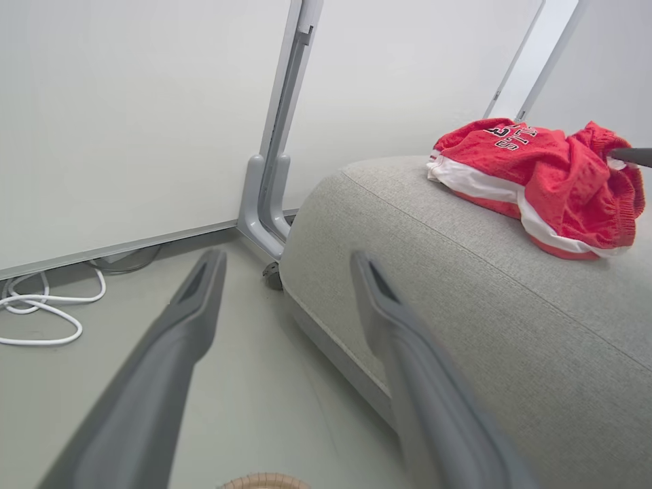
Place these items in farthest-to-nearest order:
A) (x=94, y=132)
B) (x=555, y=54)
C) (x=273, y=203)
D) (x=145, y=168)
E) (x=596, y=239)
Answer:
(x=555, y=54) > (x=273, y=203) > (x=145, y=168) > (x=94, y=132) > (x=596, y=239)

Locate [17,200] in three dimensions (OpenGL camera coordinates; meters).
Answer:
(-0.438, 0.063, -0.428)

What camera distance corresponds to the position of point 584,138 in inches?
15.61

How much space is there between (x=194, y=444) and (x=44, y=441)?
0.603 ft

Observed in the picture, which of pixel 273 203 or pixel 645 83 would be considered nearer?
pixel 273 203

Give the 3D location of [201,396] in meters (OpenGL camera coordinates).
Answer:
(-0.188, -0.230, -0.493)

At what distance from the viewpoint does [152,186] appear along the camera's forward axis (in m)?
0.567

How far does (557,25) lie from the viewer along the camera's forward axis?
1184 millimetres

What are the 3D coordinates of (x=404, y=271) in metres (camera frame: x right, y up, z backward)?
(0.092, -0.031, -0.401)

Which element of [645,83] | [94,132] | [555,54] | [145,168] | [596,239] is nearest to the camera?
[596,239]

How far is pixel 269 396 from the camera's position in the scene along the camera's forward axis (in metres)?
0.528

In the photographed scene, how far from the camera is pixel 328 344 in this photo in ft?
1.725

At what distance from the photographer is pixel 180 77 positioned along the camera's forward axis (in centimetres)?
49.9

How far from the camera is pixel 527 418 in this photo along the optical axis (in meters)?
0.330

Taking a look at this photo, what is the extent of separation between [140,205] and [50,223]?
14.0 centimetres

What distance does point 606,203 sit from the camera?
0.370 m

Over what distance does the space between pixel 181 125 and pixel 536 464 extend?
64.8 cm

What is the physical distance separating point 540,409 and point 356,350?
0.218 meters

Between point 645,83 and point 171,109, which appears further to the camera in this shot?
point 645,83

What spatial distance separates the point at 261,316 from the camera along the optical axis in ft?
2.158

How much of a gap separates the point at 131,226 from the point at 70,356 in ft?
0.771

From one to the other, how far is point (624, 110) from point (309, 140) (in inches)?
43.93

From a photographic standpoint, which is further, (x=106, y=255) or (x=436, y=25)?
(x=436, y=25)
